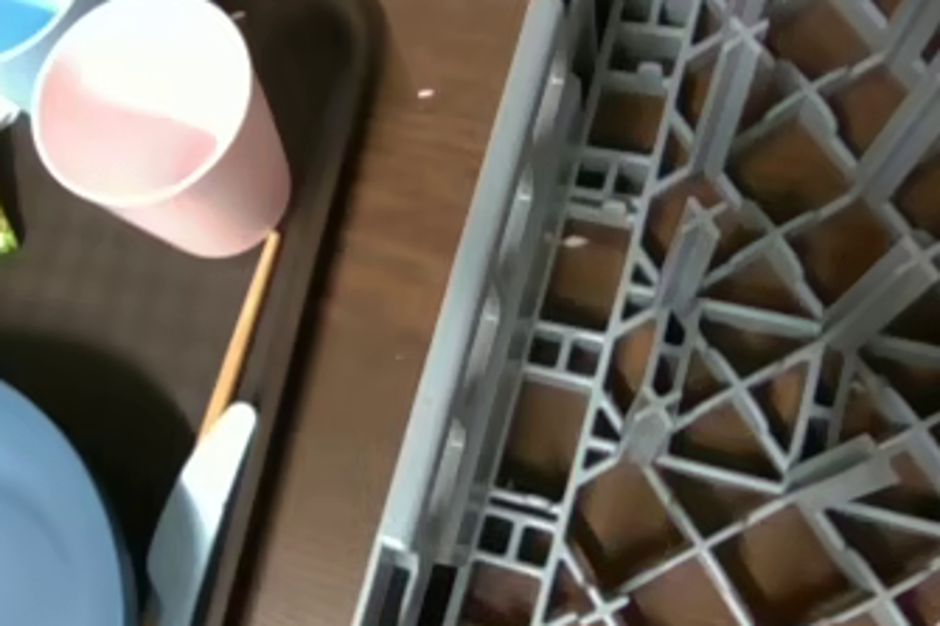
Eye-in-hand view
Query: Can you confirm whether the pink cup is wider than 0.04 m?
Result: yep
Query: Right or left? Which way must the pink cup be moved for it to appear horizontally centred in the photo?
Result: right
